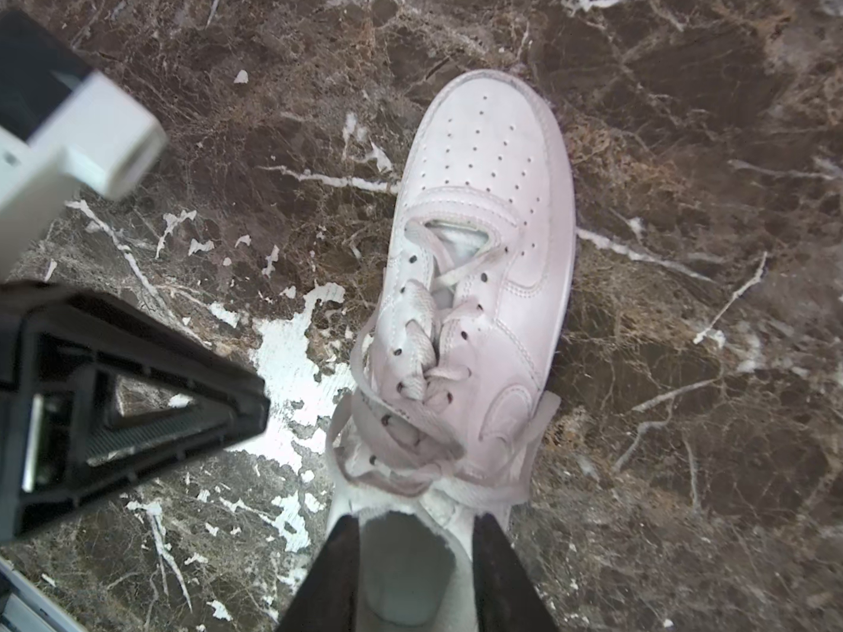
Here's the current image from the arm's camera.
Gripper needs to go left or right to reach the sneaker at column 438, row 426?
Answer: Going by the photo, right.
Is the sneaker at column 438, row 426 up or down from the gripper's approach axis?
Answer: Move down.
